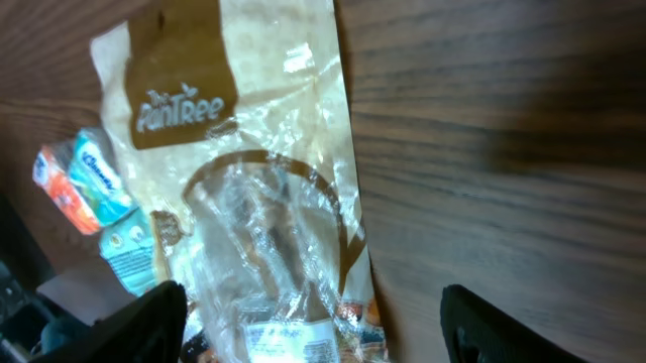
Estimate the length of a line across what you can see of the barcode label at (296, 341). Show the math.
Actual size ~ 5.0 cm
Edges: (246, 341), (335, 341)
Size in the image = 335 - 246 = 89 px
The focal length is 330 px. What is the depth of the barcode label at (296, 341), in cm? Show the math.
Depth = focal length * actual size / size in the image = 330 * 5.0 / 89 = 18.5 cm
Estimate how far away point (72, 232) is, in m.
0.395
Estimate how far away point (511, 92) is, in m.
0.100
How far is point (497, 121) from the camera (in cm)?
10.6
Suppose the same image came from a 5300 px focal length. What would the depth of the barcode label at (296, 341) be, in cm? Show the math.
Depth = focal length * actual size / size in the image = 5300 * 5.0 / 89 = 297.8 cm
